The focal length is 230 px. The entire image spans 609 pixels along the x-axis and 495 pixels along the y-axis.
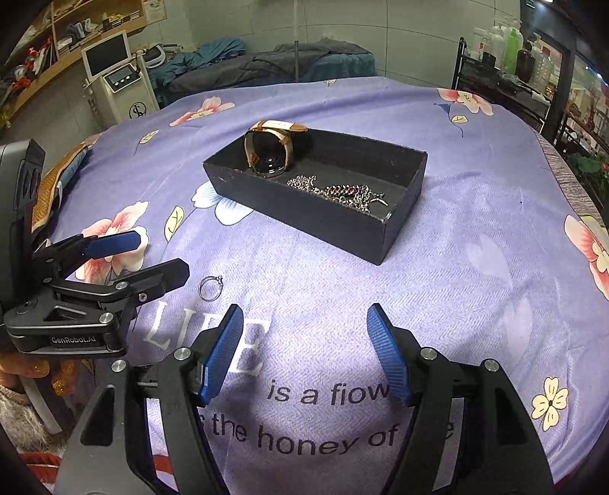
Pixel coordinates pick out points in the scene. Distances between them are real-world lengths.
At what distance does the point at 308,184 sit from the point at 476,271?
169 mm

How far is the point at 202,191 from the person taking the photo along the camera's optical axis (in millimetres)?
256

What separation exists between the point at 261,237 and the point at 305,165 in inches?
4.16

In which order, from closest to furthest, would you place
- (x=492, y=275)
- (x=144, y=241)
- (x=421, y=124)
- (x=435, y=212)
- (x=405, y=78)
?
(x=492, y=275) < (x=435, y=212) < (x=144, y=241) < (x=421, y=124) < (x=405, y=78)

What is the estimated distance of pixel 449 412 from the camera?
0.044 metres

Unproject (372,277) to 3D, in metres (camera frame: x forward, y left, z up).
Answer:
(0.147, -0.045, -0.021)

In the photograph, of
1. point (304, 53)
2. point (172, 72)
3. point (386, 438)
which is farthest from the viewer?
point (172, 72)

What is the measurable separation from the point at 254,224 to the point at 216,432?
0.541ft

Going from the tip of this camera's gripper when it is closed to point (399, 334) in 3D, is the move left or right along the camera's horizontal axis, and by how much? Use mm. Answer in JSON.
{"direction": "right", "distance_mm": 39}

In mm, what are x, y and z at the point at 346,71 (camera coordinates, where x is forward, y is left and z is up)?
(795, -186, 753)

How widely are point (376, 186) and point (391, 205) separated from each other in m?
0.029

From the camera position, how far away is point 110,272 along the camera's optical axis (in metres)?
0.190

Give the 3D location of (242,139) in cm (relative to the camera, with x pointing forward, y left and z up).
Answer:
(24.3, 7.1, 12.3)

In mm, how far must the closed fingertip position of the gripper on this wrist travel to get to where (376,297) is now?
45

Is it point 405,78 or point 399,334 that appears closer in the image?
point 399,334

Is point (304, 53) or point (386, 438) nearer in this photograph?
point (386, 438)

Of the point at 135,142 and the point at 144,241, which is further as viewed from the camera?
the point at 135,142

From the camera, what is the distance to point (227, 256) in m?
0.182

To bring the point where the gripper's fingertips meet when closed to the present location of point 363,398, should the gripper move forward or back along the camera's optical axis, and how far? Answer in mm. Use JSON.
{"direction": "back", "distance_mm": 33}

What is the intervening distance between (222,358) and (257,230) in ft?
0.424

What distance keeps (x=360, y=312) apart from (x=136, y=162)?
0.454 meters

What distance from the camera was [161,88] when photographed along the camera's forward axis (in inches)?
50.38

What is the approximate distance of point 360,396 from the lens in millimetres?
97

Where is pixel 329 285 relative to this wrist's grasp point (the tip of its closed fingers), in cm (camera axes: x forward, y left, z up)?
(2.3, -1.6, 1.1)

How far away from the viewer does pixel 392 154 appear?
0.181 m

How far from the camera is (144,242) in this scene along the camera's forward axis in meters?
0.213

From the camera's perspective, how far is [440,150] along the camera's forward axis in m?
0.231
